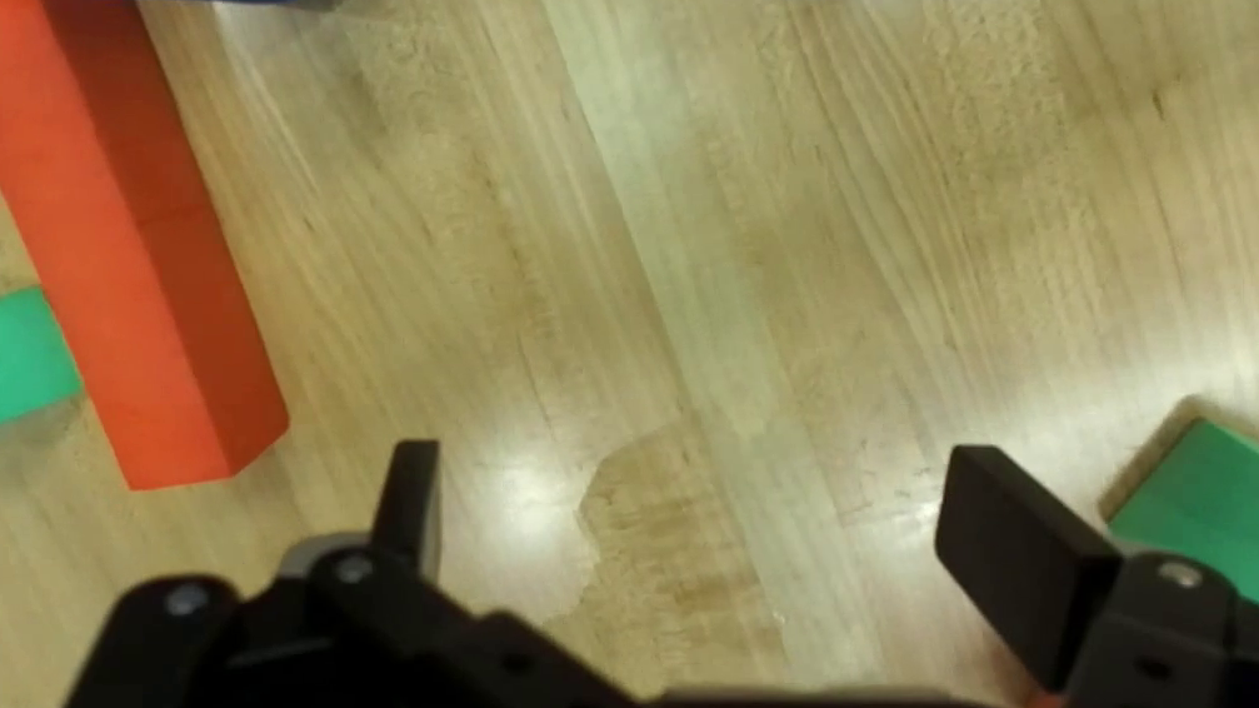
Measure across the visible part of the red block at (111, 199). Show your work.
True size: about 5.1 cm
Edges: (22, 239), (197, 162)
Size in pixels = sqrt((197 - 22)^2 + (239 - 162)^2) = 191 px
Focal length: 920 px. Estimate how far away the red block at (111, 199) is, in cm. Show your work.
Distance from the camera = focal length * true size / size in pixels = 920 * 5.1 / 191 = 24.6 cm
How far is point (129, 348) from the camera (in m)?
0.254
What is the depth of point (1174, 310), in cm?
22.7
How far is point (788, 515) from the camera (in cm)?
26.9
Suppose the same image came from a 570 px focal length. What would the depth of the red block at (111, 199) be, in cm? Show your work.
Distance from the camera = focal length * true size / size in pixels = 570 * 5.1 / 191 = 15.2 cm
